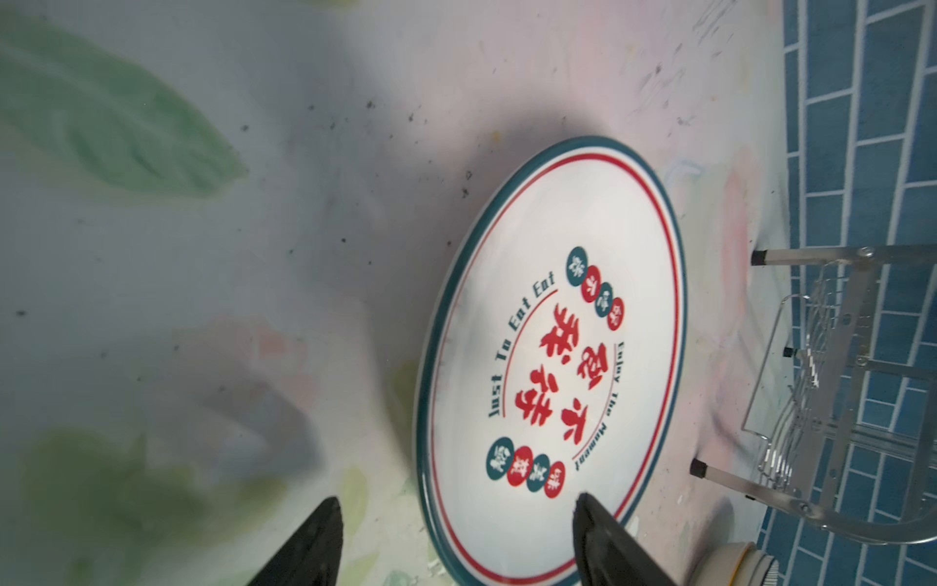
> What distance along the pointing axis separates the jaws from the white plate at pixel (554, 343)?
7.8 centimeters.
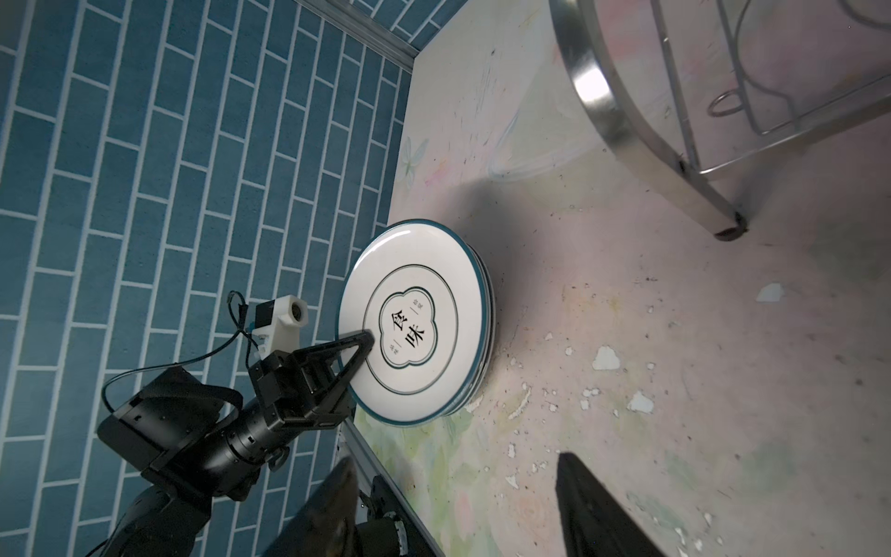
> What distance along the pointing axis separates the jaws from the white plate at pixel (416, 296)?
21.6 centimeters.
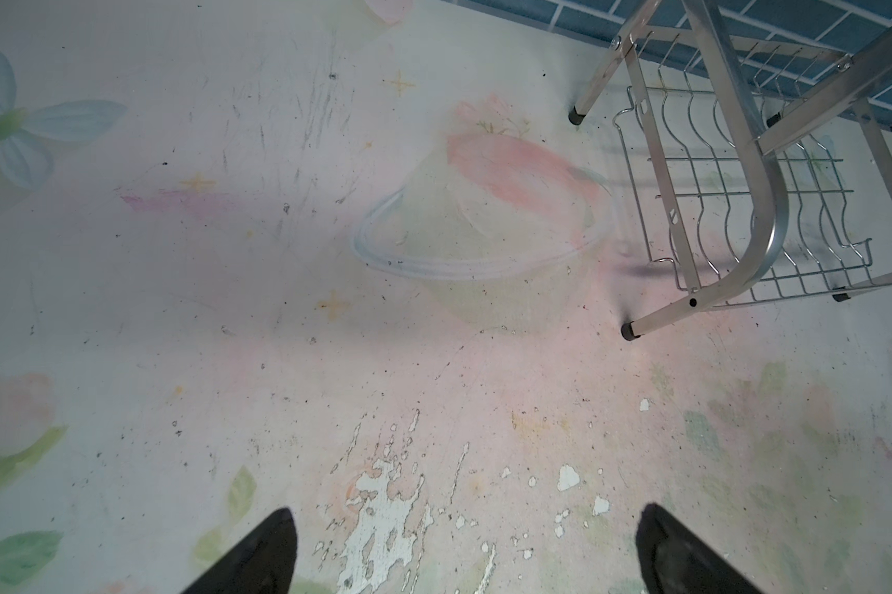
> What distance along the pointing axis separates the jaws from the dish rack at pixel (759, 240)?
14.4 centimeters.
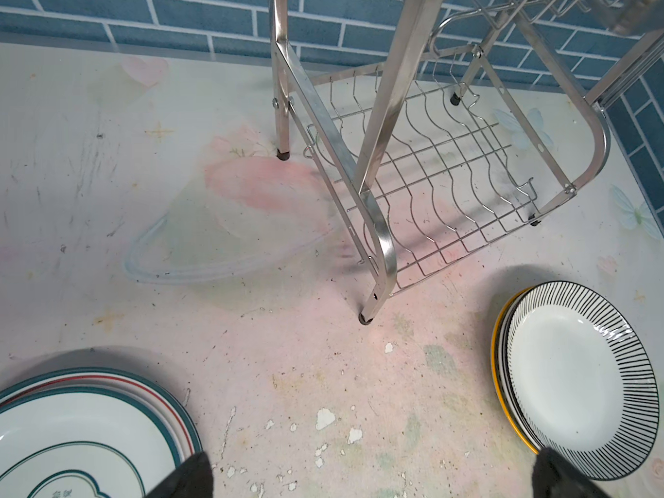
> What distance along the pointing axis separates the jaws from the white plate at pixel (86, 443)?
11.5 centimeters.
